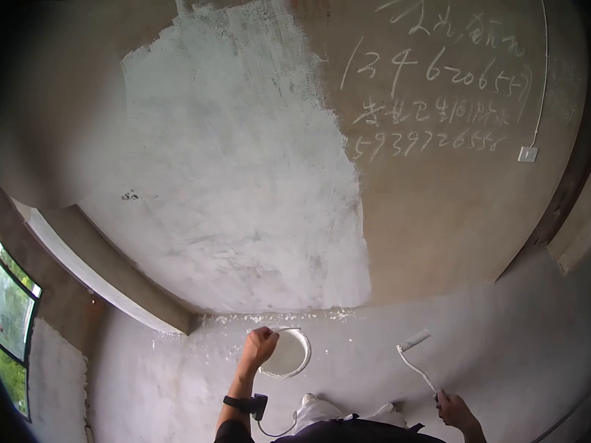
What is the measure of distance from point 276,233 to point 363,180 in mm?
434

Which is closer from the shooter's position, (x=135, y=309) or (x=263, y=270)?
(x=263, y=270)

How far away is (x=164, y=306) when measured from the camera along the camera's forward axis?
60.90 inches

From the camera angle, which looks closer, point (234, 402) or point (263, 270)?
point (234, 402)

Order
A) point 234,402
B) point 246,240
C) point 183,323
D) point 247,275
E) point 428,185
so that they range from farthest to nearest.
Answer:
point 183,323
point 247,275
point 246,240
point 428,185
point 234,402

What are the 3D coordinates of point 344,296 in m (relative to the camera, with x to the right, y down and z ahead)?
(0.327, 0.502, 1.449)

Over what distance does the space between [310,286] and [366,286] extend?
1.181 feet

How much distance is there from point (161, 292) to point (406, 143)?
186.8cm

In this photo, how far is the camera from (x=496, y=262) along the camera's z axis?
3.851ft

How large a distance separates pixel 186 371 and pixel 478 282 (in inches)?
100.69

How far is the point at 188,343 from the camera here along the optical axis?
5.510 ft

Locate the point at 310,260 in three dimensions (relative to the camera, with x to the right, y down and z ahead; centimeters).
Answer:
(7.3, 19.5, 112.5)

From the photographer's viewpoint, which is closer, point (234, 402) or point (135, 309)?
point (234, 402)

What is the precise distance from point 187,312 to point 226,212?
4.403 feet

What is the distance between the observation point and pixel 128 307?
1.31 metres

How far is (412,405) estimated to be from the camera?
0.93 meters

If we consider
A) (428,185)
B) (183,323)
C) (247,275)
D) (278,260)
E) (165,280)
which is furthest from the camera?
(183,323)

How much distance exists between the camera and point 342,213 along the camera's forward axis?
88.1 centimetres

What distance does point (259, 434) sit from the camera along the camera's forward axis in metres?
0.35

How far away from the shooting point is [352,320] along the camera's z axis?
5.080 ft

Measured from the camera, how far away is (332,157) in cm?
70.3

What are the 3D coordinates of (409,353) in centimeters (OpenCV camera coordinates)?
(80.8, 94.9, 128.2)

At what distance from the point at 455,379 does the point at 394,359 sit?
48.8cm
